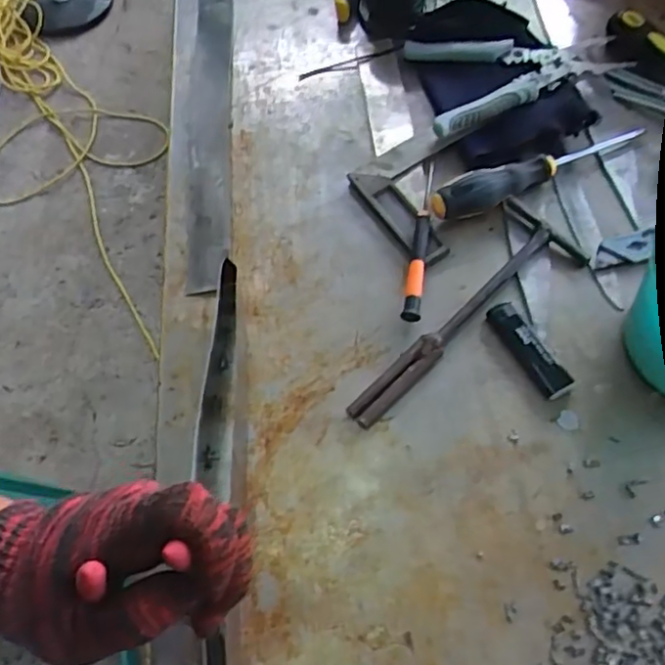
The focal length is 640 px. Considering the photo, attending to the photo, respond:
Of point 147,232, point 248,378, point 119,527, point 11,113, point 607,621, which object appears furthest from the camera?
point 11,113

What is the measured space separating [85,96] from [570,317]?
161.7cm

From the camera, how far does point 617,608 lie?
39.3 cm

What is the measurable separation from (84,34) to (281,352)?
172.8 cm

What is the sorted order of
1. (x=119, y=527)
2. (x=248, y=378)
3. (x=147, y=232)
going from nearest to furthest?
1. (x=119, y=527)
2. (x=248, y=378)
3. (x=147, y=232)

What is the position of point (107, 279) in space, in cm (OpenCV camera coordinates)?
(-51.2, -12.1, 145.0)

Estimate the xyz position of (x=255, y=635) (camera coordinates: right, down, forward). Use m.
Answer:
(-0.048, 0.190, 0.401)

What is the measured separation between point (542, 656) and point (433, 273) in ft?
0.91

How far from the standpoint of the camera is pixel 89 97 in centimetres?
172.4

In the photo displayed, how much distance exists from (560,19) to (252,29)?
0.31 m

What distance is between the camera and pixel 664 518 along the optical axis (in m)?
0.42

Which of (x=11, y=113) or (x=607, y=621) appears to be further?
(x=11, y=113)

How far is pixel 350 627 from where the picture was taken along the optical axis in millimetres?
398

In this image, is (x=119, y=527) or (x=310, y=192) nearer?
(x=119, y=527)

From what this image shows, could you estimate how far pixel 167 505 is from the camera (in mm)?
270

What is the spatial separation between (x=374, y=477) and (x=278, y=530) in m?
0.07

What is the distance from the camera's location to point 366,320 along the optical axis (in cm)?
49.7

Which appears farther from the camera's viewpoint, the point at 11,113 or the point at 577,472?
the point at 11,113

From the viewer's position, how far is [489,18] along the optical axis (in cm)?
61.1

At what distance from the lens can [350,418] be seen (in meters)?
0.46

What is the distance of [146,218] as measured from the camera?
60.38 inches

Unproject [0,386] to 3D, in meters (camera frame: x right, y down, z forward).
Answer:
(-0.694, 0.113, 1.335)

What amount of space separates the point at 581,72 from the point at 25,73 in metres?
1.66
